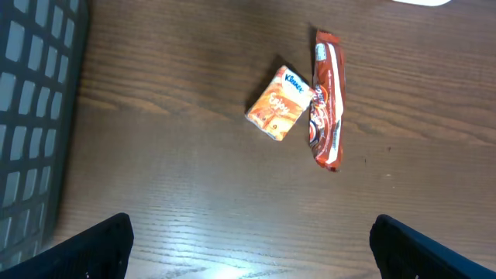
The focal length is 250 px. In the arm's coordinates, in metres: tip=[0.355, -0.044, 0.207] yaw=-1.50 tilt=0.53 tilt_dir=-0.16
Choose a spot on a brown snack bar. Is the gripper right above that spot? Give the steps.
Brown snack bar: pixel (328, 101)
Going straight down, the gripper lands at: (225, 177)
Offset right in the picture ≈ 0.121 m
Offset up in the picture ≈ 0.093 m
Picture right, in the arm's axes = (cos(yaw), sin(yaw)) = (cos(-1.50), sin(-1.50)) = (0.071, -0.997)
Picture up, in the arm's axes = (-sin(yaw), cos(yaw)) = (0.997, 0.071)
Move = offset right * picture right + offset up * picture up = 0.121 * (0.071, -0.997) + 0.093 * (0.997, 0.071) = (0.101, -0.114) m
New position = tip + move = (0.355, -0.044) + (0.101, -0.114) = (0.456, -0.158) m
Length of the move = sqrt(0.101^2 + (-0.114)^2) = 0.152 m
Lined up (within 0.02 m)? 0.152 >= 0.02, so no
